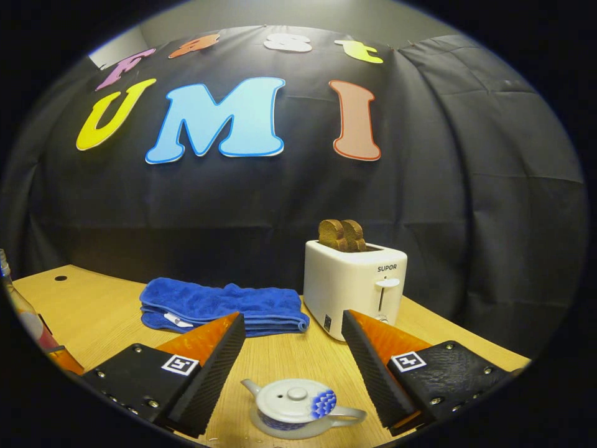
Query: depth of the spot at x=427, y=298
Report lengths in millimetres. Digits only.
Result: 476
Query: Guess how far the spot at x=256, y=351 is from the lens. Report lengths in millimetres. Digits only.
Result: 229
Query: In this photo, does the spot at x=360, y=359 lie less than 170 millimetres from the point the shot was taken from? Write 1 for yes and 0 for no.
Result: 1
